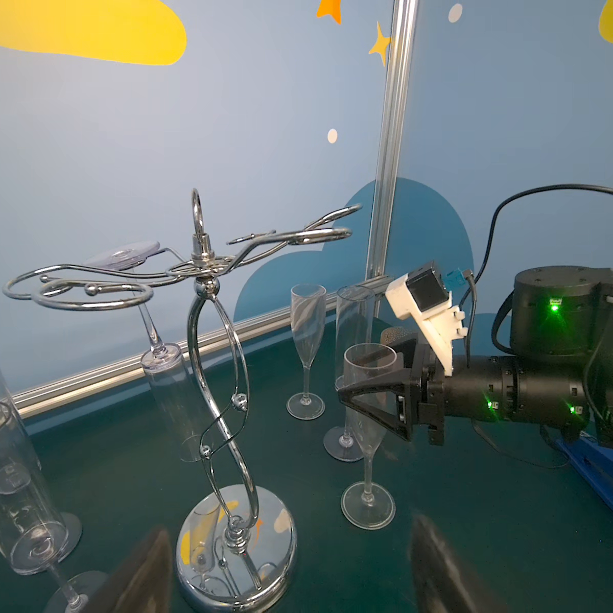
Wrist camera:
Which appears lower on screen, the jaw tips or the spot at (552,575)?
The spot at (552,575)

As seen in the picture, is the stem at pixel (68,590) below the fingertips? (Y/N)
Y

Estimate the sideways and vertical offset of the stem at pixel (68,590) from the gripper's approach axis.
Left 23.2 centimeters and down 29.8 centimeters

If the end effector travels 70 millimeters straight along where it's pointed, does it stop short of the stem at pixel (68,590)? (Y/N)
Y

